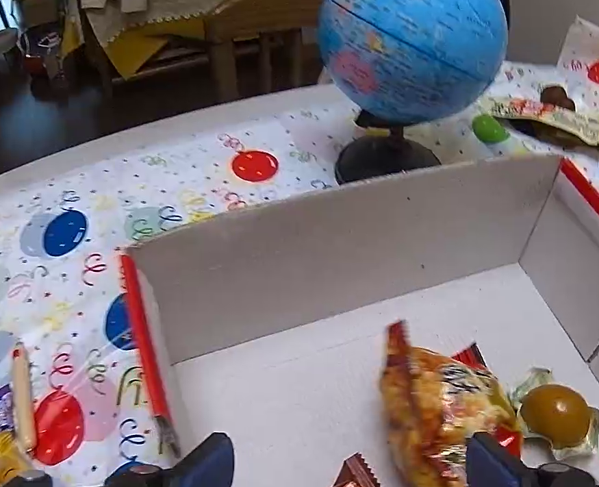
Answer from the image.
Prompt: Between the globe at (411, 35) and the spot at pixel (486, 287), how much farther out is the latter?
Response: about 6.6 cm

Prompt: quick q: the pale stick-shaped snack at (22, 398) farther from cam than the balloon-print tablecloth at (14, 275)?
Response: no

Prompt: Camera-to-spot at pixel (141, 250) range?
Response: about 25.1 cm

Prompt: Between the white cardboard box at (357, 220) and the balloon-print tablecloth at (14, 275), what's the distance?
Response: about 28.6 cm

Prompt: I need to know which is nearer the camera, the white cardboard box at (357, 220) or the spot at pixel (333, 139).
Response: the white cardboard box at (357, 220)

